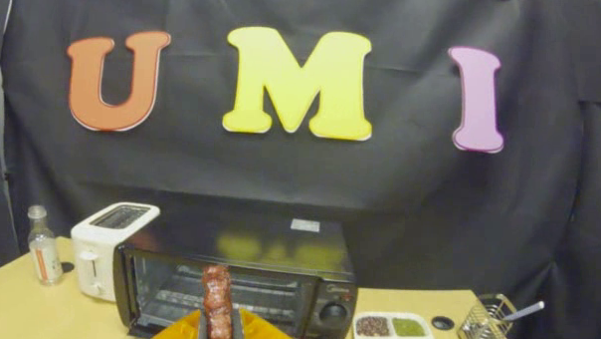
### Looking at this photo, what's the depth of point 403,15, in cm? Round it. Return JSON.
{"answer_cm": 73}

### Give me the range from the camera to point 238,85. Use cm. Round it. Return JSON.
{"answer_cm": 73}

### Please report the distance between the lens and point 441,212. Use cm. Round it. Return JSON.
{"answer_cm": 77}

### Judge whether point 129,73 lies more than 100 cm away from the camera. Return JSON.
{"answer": false}

